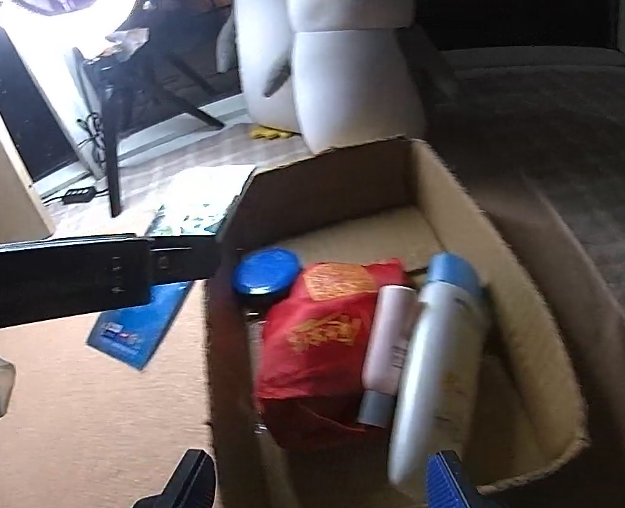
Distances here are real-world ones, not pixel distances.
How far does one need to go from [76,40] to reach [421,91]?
37.5 cm

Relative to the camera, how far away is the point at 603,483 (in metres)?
0.17

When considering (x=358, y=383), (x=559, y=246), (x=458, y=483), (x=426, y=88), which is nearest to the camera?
(x=458, y=483)

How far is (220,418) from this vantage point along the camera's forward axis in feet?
0.65

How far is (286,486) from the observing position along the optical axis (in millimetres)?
216

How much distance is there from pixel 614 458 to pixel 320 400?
17.9cm

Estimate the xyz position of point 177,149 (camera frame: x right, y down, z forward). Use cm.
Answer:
(-18.7, -15.3, 57.6)

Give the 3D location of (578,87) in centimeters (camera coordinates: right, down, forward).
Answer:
(37.8, -26.8, 51.3)

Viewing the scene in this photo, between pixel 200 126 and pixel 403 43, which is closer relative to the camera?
pixel 403 43

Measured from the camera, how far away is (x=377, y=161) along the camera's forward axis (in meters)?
0.34

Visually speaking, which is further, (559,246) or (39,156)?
(39,156)

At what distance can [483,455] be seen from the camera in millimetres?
202

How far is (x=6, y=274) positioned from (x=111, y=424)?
238mm

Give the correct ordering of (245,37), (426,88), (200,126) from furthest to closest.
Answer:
(200,126)
(245,37)
(426,88)

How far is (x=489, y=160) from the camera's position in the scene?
40.3cm

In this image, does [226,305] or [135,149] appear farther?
[135,149]

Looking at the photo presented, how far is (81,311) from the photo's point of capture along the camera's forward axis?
104 millimetres

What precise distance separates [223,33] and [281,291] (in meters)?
0.38

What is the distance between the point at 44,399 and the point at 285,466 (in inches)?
9.39

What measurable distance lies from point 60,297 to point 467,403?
17.8 centimetres

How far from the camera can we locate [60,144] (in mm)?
595

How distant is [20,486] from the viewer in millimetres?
253

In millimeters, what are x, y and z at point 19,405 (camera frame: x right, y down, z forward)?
(-274, 124, 313)
